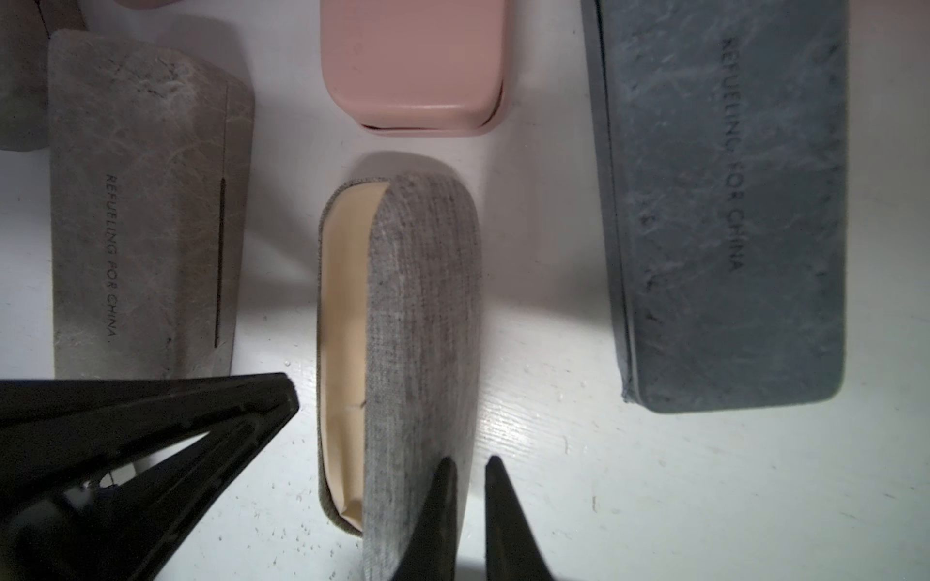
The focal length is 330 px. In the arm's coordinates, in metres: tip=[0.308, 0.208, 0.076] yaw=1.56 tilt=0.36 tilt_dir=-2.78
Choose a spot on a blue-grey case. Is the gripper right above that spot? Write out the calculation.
Blue-grey case: at (724, 201)
Spot straight below the gripper: (485, 381)
Offset right in the image ≈ 0.079 m
Offset up in the image ≈ 0.076 m
Image right, in the arm's axes = (cos(yaw), sin(yaw)) = (cos(1.56), sin(1.56)) = (0.011, 1.000)
Image up, in the arm's axes = (-sin(yaw), cos(yaw)) = (-1.000, 0.011)
Move = offset right × image right + offset up × image up = 0.079 × (0.011, 1.000) + 0.076 × (-1.000, 0.011) = (-0.075, 0.080) m
Target = tip + move = (0.308, 0.208) + (-0.075, 0.080) = (0.233, 0.288) m
Distance to move = √((-0.075)² + 0.080²) = 0.110 m
Lined up (within 0.02 m)? 0.110 ≥ 0.02, so no
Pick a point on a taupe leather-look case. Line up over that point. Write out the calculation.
Taupe leather-look case: at (146, 216)
Spot straight below the gripper: (485, 381)
Offset right in the image ≈ -0.139 m
Offset up in the image ≈ 0.072 m
Image right, in the arm's axes = (cos(yaw), sin(yaw)) = (cos(1.56), sin(1.56)) = (0.011, 1.000)
Image up, in the arm's axes = (-sin(yaw), cos(yaw)) = (-1.000, 0.011)
Move = offset right × image right + offset up × image up = -0.139 × (0.011, 1.000) + 0.072 × (-1.000, 0.011) = (-0.074, -0.138) m
Target = tip + move = (0.308, 0.208) + (-0.074, -0.138) = (0.234, 0.070) m
Distance to move = √((-0.074)² + (-0.138)²) = 0.157 m
Already lined up (within 0.02 m)? 0.157 ≥ 0.02, so no
